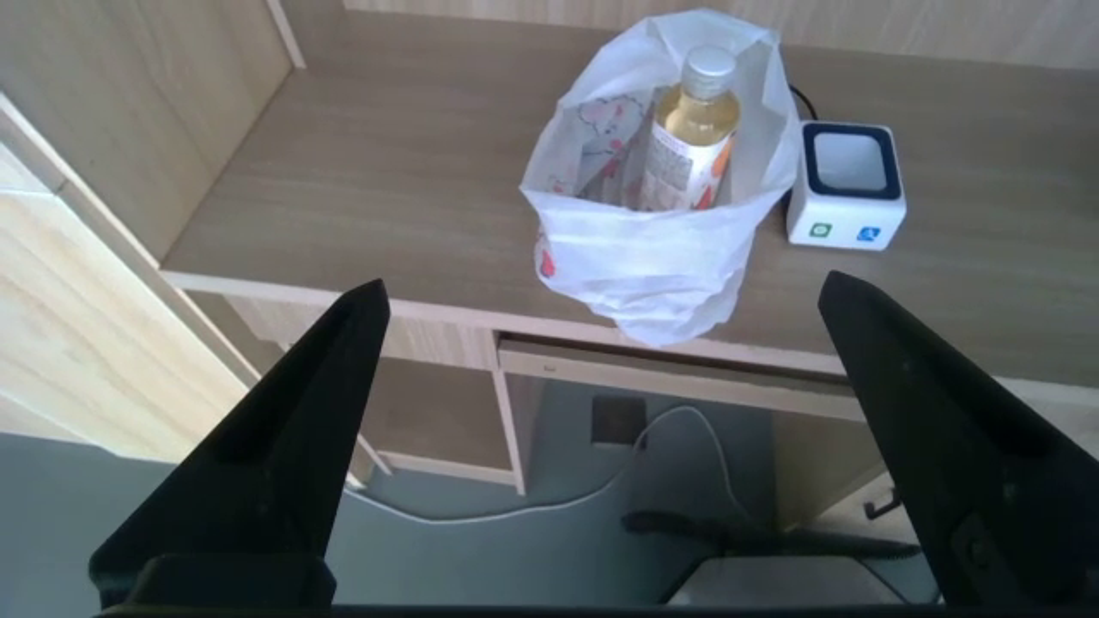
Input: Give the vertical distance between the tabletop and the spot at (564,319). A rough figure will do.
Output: 0 in.
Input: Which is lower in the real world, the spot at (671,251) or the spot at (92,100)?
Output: The spot at (671,251).
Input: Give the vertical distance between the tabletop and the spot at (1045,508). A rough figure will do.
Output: 14 in.
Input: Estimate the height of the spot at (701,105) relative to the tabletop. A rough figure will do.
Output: 6 in.
